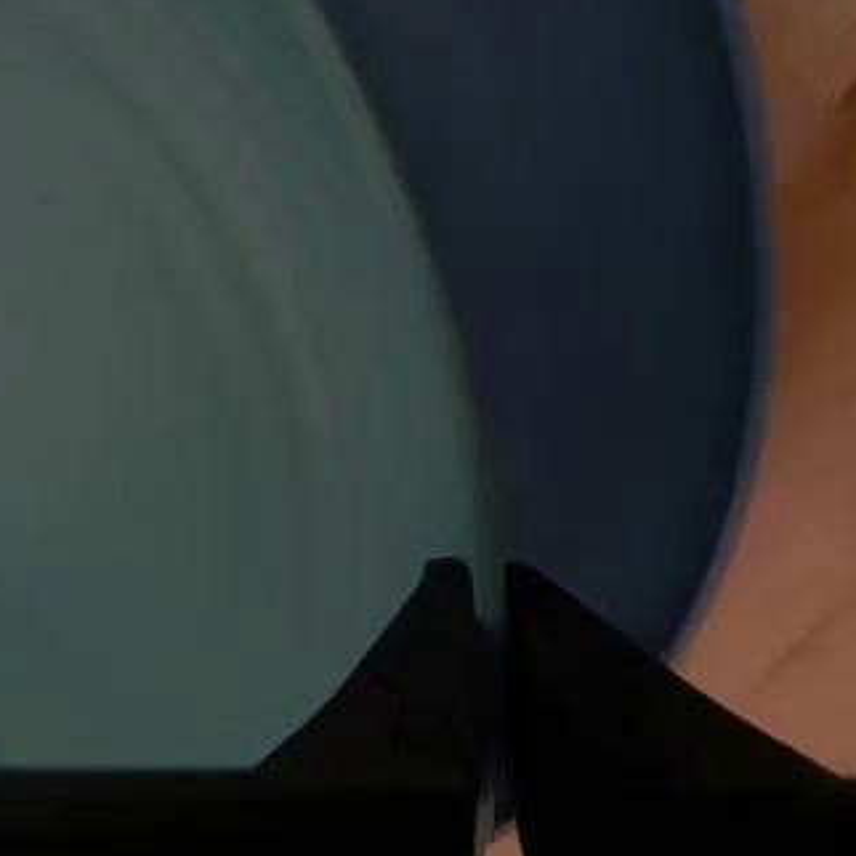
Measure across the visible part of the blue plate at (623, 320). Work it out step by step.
Physical size: about 4.9 cm
Opposite edges: (456, 322), (765, 214)
Apparent size = sqrt((765 - 456)^2 + (322 - 214)^2) = 327 px
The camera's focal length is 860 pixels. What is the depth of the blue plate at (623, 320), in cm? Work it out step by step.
Distance from the camera = focal length * physical size / apparent size = 860 * 4.9 / 327 = 12.9 cm
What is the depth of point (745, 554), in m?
0.145
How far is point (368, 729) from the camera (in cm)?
6.3
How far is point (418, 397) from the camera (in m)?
0.141
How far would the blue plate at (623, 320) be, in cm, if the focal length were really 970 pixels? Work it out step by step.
Distance from the camera = focal length * physical size / apparent size = 970 * 4.9 / 327 = 14.5 cm
